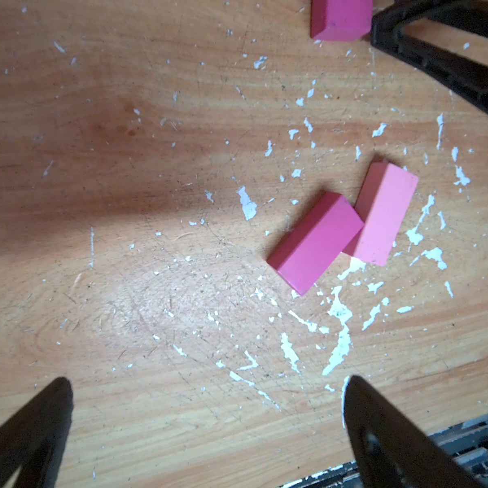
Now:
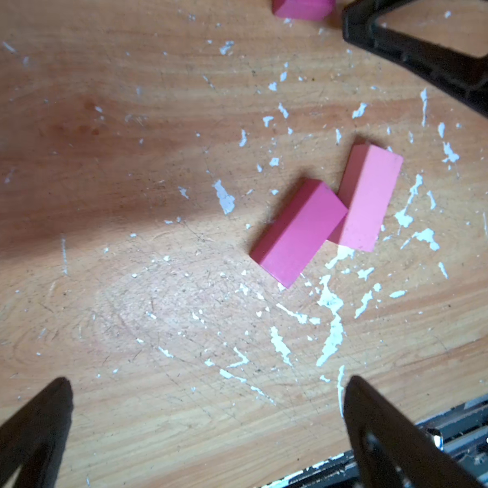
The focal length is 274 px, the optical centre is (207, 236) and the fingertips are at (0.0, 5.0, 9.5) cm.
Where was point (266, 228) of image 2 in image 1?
[284, 236]
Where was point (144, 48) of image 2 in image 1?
[184, 57]
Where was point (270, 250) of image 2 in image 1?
[287, 258]
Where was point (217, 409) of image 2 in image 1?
[224, 411]
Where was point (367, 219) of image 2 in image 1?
[381, 234]
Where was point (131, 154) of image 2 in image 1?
[163, 156]
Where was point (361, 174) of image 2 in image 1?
[378, 191]
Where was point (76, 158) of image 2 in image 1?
[111, 156]
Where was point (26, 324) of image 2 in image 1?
[49, 313]
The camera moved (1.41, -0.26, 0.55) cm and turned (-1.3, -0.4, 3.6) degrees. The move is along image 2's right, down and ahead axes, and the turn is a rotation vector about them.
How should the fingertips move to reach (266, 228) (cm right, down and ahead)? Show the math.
Match in image 1: (284, 236)
Lens distortion: small
Without the rotation = (284, 236) rotated by (1.3, 0.4, -3.6) degrees = (286, 225)
Disparity in x = 286 − 266 = 20 px
Pixels from centre = 286 − 207 = 79 px
Depth = (focal length × move right − pixels from centre × move ahead) ÷ disparity = (274 × 1.41 − 79 × 0.55) ÷ 20 = (386.34 − 43.45) ÷ 20 = 342.89 ÷ 20 = 17.1 cm
Right of the camera = (x − centre x) × depth ÷ focal length = (266 − 207) × 17.1 ÷ 274 = 3.7 cm
Down from the camera = (y − centre y) × depth ÷ focal length = (228 − 236) × 17.1 ÷ 274 = -0.5 cm
Offset = (right, down, depth) − fingertips = (3.7, -0.5, 17.1) − (0.0, 5.0, 9.5) = (3.7, -5.5, 7.6) cm
Would closing now pinch that exact spot? no
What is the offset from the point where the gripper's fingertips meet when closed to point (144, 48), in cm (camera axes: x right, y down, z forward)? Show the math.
Match in image 1: (184, 57)
Lens distortion: small
Without the rotation = (184, 57) rotated by (1.3, 0.4, -3.6) degrees = (174, 50)
Disparity in x = 174 − 144 = 30 px
Pixels from centre = 174 − 207 = -33 px
Depth = (focal length × move right − pixels from centre × move ahead) ÷ disparity = (274 × 1.41 − (-33) × 0.55) ÷ 30 = (386.34 − (-18.15)) ÷ 30 = 404.49 ÷ 30 = 13.5 cm
Right of the camera ≈ -3.1 cm
Down from the camera ≈ -8.7 cm
Offset = (right, down, depth) − fingertips = (-3.1, -8.7, 13.5) − (0.0, 5.0, 9.5) = (-3.1, -13.7, 4.0) cm
Would closing now pinch that exact spot? no
